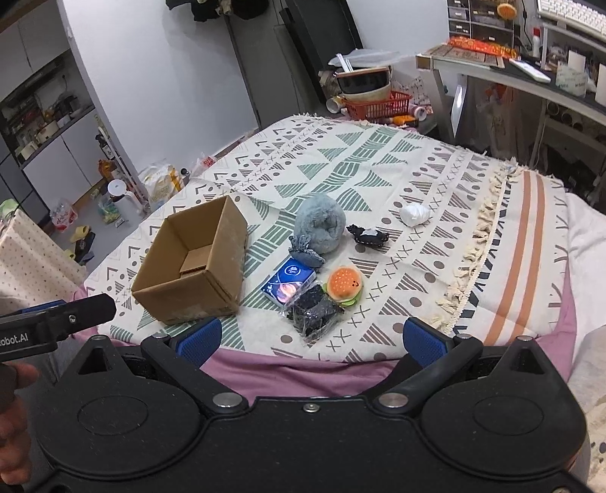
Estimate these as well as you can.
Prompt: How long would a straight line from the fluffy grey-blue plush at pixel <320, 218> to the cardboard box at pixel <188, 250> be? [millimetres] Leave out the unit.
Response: 310

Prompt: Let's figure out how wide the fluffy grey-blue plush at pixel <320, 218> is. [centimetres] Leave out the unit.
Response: 7.6

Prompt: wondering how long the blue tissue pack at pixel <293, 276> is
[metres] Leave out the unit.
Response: 0.072

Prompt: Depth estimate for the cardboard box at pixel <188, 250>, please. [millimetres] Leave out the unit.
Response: 552

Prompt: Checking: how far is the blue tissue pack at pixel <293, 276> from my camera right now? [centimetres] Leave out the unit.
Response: 41.3

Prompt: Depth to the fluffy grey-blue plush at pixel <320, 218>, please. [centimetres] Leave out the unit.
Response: 40.9

